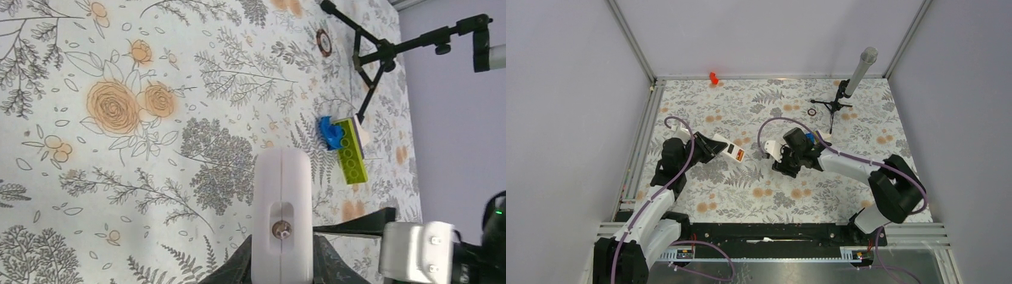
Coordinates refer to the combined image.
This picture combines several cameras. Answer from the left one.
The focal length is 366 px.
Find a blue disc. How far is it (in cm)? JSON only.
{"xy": [328, 131], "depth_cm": 49.7}
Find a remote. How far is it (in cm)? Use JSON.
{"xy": [282, 203], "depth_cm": 10.5}
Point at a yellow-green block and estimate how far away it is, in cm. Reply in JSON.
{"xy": [351, 150], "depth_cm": 52.4}
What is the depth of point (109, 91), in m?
0.261
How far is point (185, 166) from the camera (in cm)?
30.9
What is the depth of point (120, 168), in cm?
26.1
